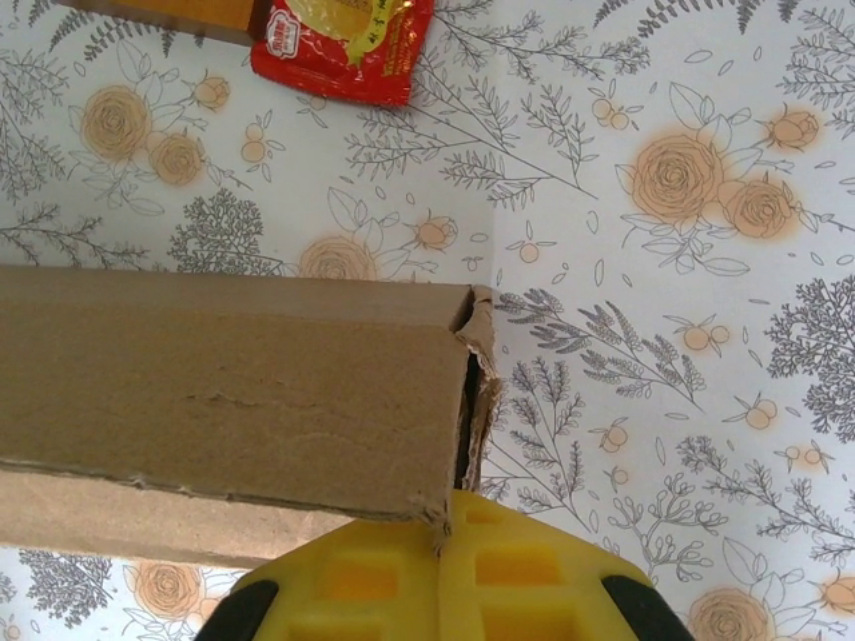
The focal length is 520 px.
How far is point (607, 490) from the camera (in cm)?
25.6
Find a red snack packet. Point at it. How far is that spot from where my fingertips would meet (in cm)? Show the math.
Where the fingertips would meet: pixel (438, 518), depth ≈ 9.3 cm
Red snack packet: pixel (349, 50), depth ≈ 25.0 cm
Ahead = object depth - fingertip depth = 25.0 - 9.3 = 15.7 cm
Right of the fingertips ≈ -4.1 cm
Down from the fingertips ≈ -16.6 cm
Total distance = √(ahead² + right² + down²) = √(15.7² + (-4.1)² + (-16.6)²) = 23.2 cm
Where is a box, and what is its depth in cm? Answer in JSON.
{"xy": [233, 20], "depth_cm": 25.1}
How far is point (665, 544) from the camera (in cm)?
25.3
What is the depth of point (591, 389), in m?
0.255
